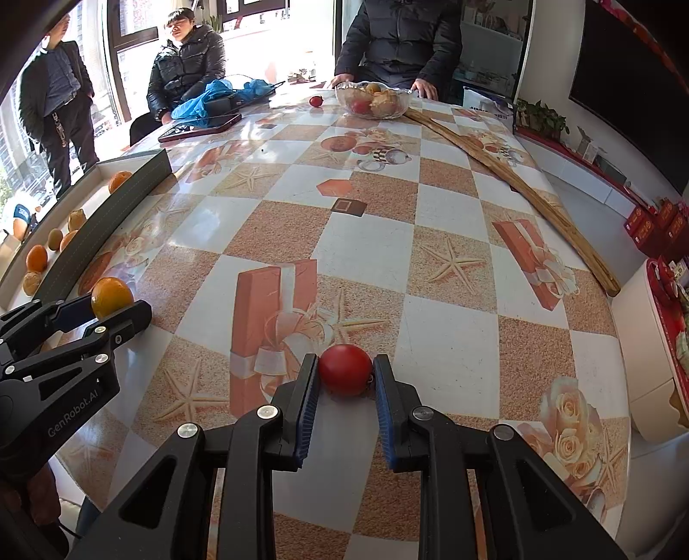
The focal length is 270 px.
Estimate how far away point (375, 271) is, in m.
0.164
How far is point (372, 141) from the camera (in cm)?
28.4
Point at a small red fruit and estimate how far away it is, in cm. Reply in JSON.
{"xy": [317, 101], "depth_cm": 37.7}
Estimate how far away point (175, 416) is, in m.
0.106
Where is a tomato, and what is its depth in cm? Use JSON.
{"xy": [345, 368], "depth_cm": 10.9}
